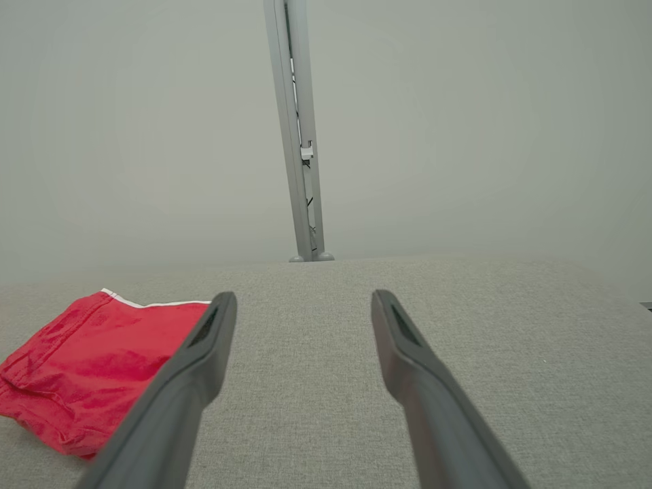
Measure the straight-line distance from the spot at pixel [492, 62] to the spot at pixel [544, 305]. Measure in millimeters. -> 488mm
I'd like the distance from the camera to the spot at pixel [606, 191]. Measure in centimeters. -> 73.8cm
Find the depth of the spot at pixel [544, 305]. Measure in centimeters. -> 38.2cm
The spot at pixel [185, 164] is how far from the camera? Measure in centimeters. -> 73.5cm
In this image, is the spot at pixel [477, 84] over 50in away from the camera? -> No
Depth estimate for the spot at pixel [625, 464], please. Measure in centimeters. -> 21.7cm
